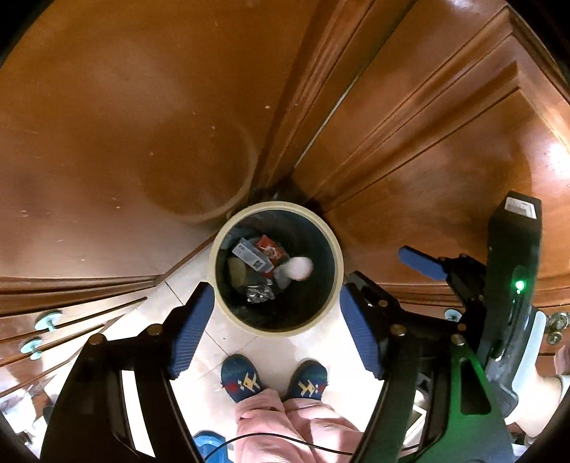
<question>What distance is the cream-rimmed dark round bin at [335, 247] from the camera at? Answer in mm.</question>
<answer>I'd estimate 363 millimeters.</answer>
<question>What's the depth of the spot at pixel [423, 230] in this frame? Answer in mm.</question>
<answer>The depth is 224 millimeters.</answer>
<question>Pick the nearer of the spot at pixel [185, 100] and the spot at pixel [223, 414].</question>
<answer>Looks like the spot at pixel [185, 100].</answer>
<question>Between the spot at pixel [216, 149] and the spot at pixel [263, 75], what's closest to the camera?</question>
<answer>That's the spot at pixel [263, 75].</answer>
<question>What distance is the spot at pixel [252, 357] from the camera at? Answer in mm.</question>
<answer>Approximately 528 millimeters.</answer>
